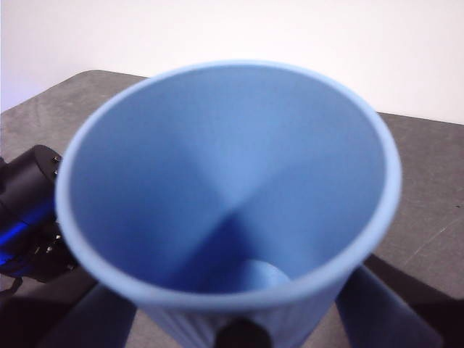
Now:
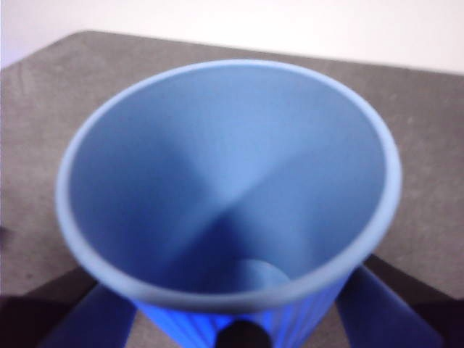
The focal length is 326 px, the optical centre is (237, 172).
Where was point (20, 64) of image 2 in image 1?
[36, 99]
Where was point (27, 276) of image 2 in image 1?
hidden
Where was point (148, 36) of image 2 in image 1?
[148, 77]
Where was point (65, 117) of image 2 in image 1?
hidden
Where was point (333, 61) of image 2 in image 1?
hidden
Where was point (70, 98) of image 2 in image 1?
hidden
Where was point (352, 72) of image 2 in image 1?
hidden
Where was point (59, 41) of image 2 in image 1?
[69, 79]
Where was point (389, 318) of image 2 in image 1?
on the gripper
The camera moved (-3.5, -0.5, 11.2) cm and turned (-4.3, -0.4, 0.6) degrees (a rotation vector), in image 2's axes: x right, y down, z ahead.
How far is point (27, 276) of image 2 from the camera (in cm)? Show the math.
Same point in image 1: hidden, so can't triangulate
Depth ≈ 35.5 cm
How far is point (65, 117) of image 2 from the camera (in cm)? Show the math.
Same point in image 1: hidden, so can't triangulate
Depth ≈ 58.3 cm
